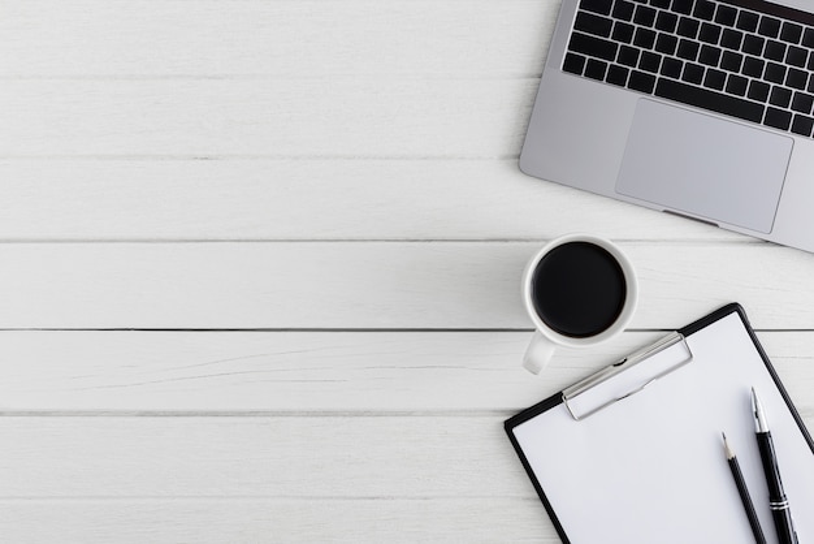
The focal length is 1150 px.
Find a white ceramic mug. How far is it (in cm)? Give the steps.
Pixel: (557, 337)
Opposite edges: (523, 365), (619, 249)
Size in pixels = sqrt((619 - 523)**2 + (365 - 249)**2) = 151 px
True size ~ 11.5 cm
Depth = focal length * true size / size in pixels = 1150 * 11.5 / 151 = 87.6 cm
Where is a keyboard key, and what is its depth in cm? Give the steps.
Pixel: (709, 100)
Opposite edges: (656, 86), (762, 115)
Size in pixels = sqrt((762 - 656)**2 + (115 - 86)**2) = 110 px
True size ~ 8.9 cm
Depth = focal length * true size / size in pixels = 1150 * 8.9 / 110 = 93.0 cm
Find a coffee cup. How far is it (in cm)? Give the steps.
Pixel: (576, 296)
Opposite edges: (525, 367), (613, 244)
Size in pixels = sqrt((613 - 525)**2 + (367 - 244)**2) = 151 px
True size ~ 11.7 cm
Depth = focal length * true size / size in pixels = 1150 * 11.7 / 151 = 89.1 cm
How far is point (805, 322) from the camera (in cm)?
94.9
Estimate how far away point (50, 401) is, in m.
0.958
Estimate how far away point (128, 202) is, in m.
0.961
